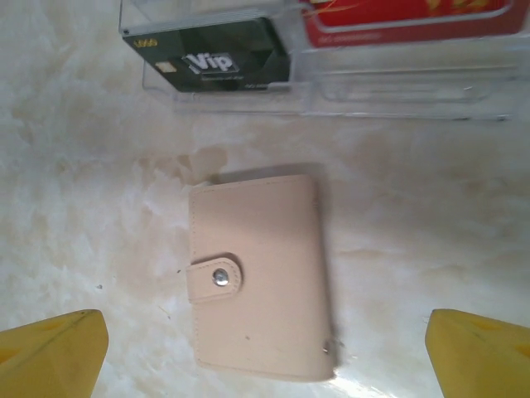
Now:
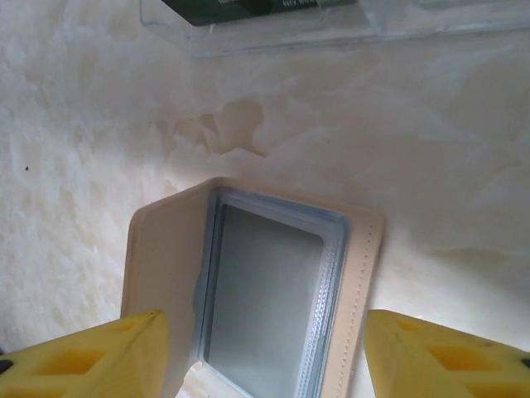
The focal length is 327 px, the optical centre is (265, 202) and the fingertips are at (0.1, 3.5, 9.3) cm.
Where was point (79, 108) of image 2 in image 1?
[65, 144]
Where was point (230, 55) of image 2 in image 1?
[205, 115]
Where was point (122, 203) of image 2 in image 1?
[99, 225]
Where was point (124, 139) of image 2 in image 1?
[108, 171]
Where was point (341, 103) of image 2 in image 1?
[282, 152]
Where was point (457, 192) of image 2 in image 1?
[354, 212]
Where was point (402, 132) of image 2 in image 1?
[320, 173]
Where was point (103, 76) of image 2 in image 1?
[93, 120]
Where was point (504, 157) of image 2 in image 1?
[379, 190]
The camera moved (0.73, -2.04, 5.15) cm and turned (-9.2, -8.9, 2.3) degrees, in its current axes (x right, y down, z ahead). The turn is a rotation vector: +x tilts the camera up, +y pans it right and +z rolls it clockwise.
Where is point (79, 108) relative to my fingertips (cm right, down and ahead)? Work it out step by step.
Same point in image 1: (65, 144)
Lens distortion: small
Without the rotation = (65, 144) rotated by (9.2, 8.9, -2.3) degrees = (120, 102)
Disparity in x = 120 - 79 = 41 px
Pixels from centre = 120 - 265 = -145 px
Depth = (focal length * move right - pixels from centre * move ahead) / disparity = (327 * 0.73 - (-145) * 5.15) / 41 = (238.71 - (-746.75)) / 41 = 985.46 / 41 = 24.0 cm
Right of the camera ~ -13.8 cm
Down from the camera ~ -7.0 cm
Offset = (right, down, depth) - fingertips = (-13.8, -7.0, 24.0) - (0.1, 3.5, 9.3) = (-13.9, -10.5, 14.7) cm
Would closing now pinch that exact spot? no
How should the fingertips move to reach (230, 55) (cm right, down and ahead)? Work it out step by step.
Same point in image 1: (205, 115)
Lens distortion: small
Without the rotation = (205, 115) rotated by (9.2, 8.9, -2.3) degrees = (250, 59)
Disparity in x = 250 - 230 = 20 px
Pixels from centre = 250 - 265 = -15 px
Depth = (focal length * move right - pixels from centre * move ahead) / disparity = (327 * 0.73 - (-15) * 5.15) / 20 = (238.71 - (-77.25)) / 20 = 315.96 / 20 = 15.8 cm
Right of the camera = (x - centre x) * depth / focal length = (230 - 265) * 15.8 / 327 = -1.7 cm
Down from the camera = (y - centre y) * depth / focal length = (55 - 202) * 15.8 / 327 = -7.1 cm
Offset = (right, down, depth) - fingertips = (-1.7, -7.1, 15.8) - (0.1, 3.5, 9.3) = (-1.8, -10.6, 6.5) cm
Would closing now pinch that exact spot? no
